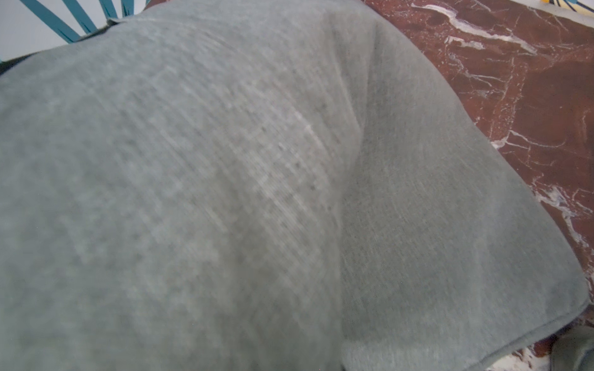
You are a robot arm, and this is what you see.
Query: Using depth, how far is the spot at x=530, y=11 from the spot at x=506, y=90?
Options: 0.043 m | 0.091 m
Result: 0.091 m
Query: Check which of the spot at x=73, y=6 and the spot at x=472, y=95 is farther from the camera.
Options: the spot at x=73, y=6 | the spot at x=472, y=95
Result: the spot at x=73, y=6
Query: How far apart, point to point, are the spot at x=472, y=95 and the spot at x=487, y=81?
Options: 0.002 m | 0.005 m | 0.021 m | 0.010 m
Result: 0.021 m
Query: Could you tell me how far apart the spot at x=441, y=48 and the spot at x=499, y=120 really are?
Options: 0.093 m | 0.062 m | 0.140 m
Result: 0.093 m
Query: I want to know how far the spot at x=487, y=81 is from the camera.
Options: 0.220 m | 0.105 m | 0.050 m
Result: 0.220 m
